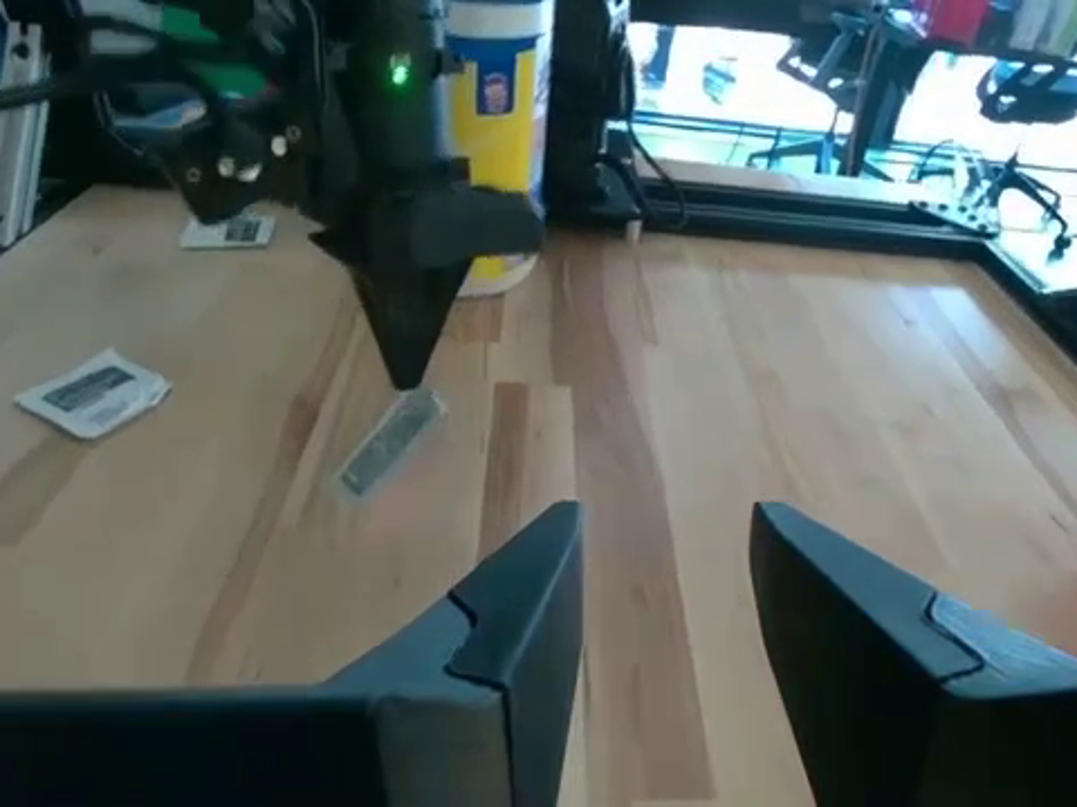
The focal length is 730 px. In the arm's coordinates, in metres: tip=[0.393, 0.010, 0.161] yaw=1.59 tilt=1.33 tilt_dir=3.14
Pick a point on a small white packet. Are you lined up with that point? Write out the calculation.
Small white packet: at (108, 391)
Where the gripper would land if lowered vertically: below the image
Offset right in the image ~ -0.247 m
Offset up in the image ~ 0.221 m
Image right, in the arm's axes = (cos(yaw), sin(yaw)) = (cos(1.59), sin(1.59)) = (-0.019, 1.000)
Image up, in the arm's axes = (-sin(yaw), cos(yaw)) = (-1.000, -0.019)
Move = offset right * image right + offset up * image up = -0.247 * (-0.019, 1.000) + 0.221 * (-1.000, -0.019) = (-0.216, -0.251) m
Target = tip + move = (0.393, 0.010) + (-0.216, -0.251) = (0.177, -0.241) m
Distance to move = sqrt((-0.216)**2 + (-0.251)**2) = 0.331 m
Lined up (within 0.02 m)? 0.331 >= 0.02, so no
